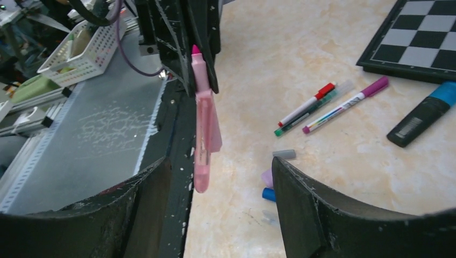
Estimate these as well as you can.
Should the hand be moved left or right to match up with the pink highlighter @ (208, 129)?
Left.
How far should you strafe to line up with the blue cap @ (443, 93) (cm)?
Right by 26.8 cm.
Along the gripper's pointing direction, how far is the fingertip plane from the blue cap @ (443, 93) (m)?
Around 0.135 m.
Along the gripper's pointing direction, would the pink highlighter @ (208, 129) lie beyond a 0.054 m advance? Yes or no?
No.
